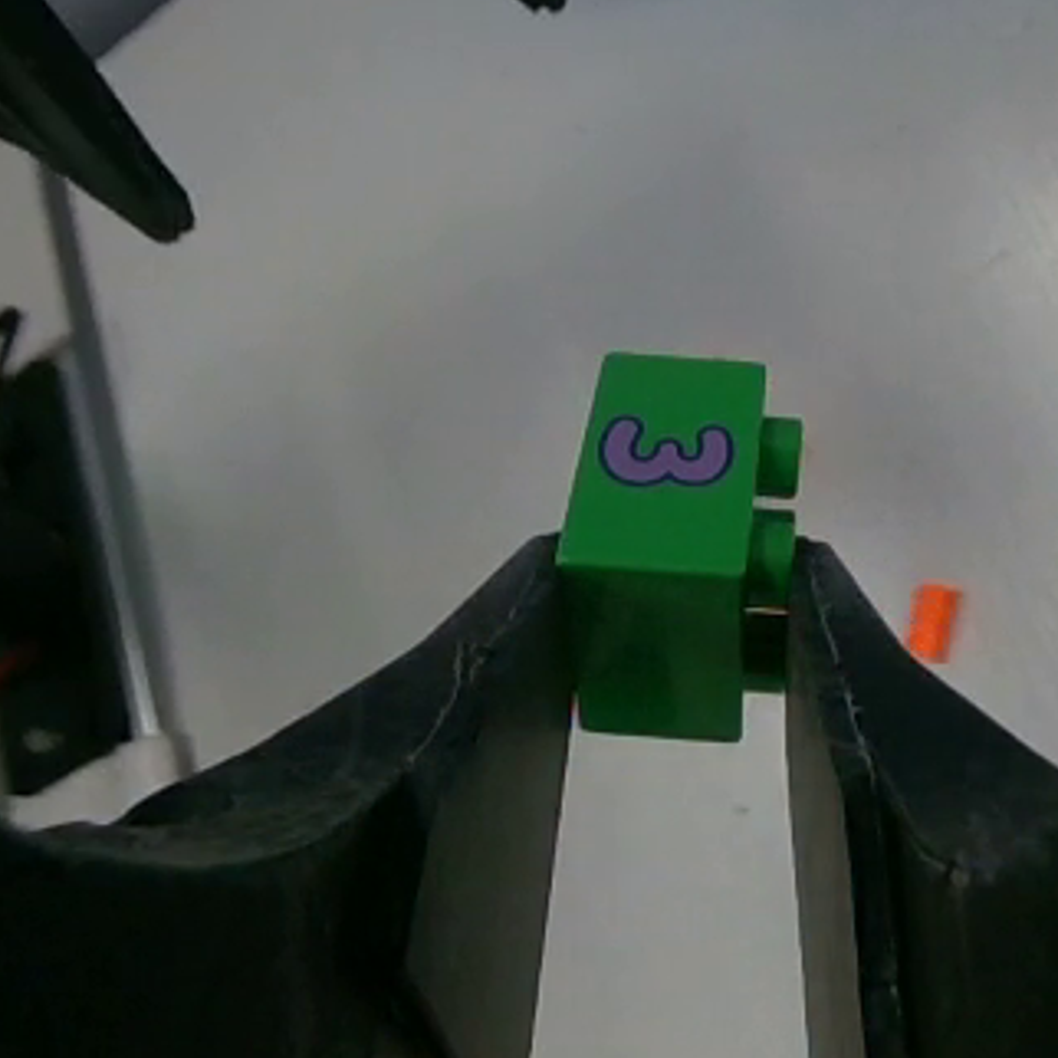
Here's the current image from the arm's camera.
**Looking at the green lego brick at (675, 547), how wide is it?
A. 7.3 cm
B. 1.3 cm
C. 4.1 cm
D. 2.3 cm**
D. 2.3 cm

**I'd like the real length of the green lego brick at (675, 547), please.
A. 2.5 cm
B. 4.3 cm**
B. 4.3 cm

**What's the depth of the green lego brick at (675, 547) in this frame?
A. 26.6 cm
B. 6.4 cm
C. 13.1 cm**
C. 13.1 cm

